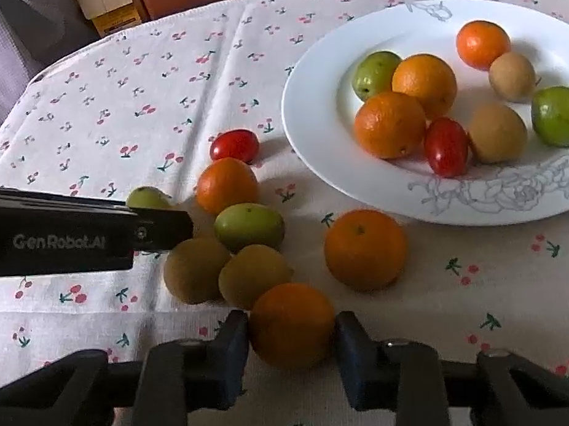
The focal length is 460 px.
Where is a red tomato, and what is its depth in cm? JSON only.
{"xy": [447, 143], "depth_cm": 19.4}
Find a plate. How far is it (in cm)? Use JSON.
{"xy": [546, 182], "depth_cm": 17.8}
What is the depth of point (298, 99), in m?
0.254
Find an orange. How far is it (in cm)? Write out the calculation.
Location: (365, 248)
Edges: (324, 250), (407, 250)
Apparent size = 407 − 324 = 83 px
Actual size ≈ 3.2 cm
Distance from the camera = focal length × actual size ÷ apparent size = 460 × 3.2 ÷ 83 = 17.7 cm
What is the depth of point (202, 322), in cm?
18.8
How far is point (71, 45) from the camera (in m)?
0.570
